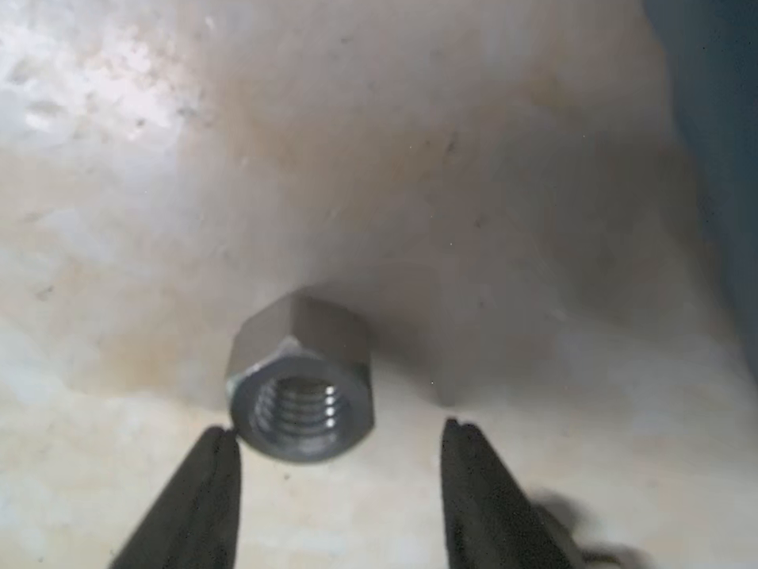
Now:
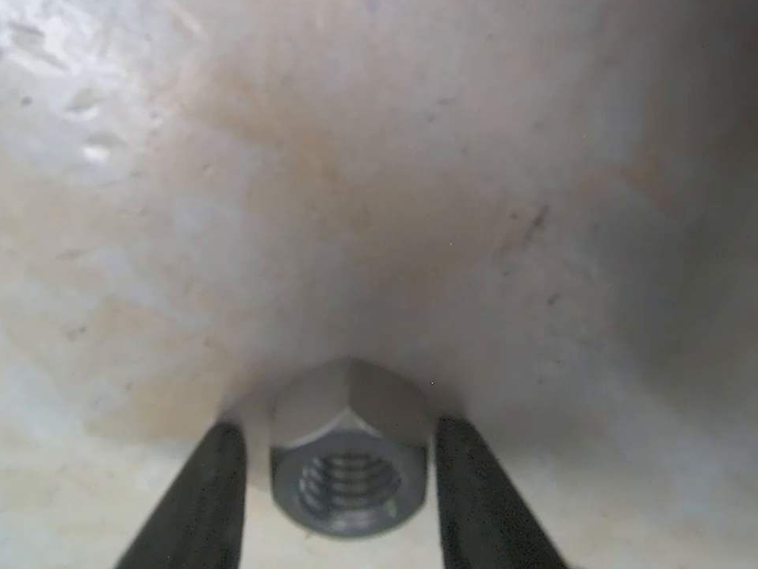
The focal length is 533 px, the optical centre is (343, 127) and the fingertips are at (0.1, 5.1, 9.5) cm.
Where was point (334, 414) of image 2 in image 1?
[279, 342]
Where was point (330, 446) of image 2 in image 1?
[278, 372]
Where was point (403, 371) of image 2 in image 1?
[349, 306]
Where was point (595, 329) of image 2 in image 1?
[524, 249]
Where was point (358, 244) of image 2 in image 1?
[288, 185]
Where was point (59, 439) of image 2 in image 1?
[44, 398]
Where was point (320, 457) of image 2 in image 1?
[271, 384]
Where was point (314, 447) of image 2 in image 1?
[263, 374]
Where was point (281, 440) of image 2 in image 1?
[236, 373]
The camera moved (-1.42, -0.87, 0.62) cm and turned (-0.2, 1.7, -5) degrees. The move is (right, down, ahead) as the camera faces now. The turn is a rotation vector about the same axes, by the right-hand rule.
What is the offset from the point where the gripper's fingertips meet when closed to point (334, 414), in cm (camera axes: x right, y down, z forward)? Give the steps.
Same point in image 1: (279, 342)
Lens distortion: small
Corrected for the turn = (279, 342) rotated by (0.2, -1.7, 5) degrees = (245, 334)
Disparity in x = 245 − 334 = -89 px
Pixels from centre = 245 − 343 = -98 px
Depth = (focal length × move right − pixels from centre × move ahead) ÷ disparity = (533 × (-1.42) − (-98) × 0.62) ÷ (-89) = (-756.86 − (-60.76)) ÷ (-89) = -696.1 ÷ (-89) = 7.8 cm
Right of the camera ≈ -0.1 cm
Down from the camera ≈ 3.9 cm
Offset = (right, down, depth) − fingertips = (-0.1, 3.9, 7.8) − (0.1, 5.1, 9.5) = (-0.2, -1.2, -1.7) cm
Between the fingers? maybe
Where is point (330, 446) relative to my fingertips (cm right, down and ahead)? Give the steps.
Same point in image 1: (278, 372)
Lens distortion: small
Corrected for the turn = (278, 372) rotated by (0.2, -1.7, 5) degrees = (241, 364)
Disparity in x = 241 − 330 = -89 px
Pixels from centre = 241 − 343 = -102 px
Depth = (focal length × move right − pixels from centre × move ahead) ÷ disparity = (533 × (-1.42) − (-102) × 0.62) ÷ (-89) = (-756.86 − (-63.24)) ÷ (-89) = -693.62 ÷ (-89) = 7.8 cm
Right of the camera ≈ -0.2 cm
Down from the camera ≈ 4.3 cm
Offset = (right, down, depth) − fingertips = (-0.2, 4.3, 7.8) − (0.1, 5.1, 9.5) = (-0.3, -0.8, -1.7) cm
Between the fingers? maybe
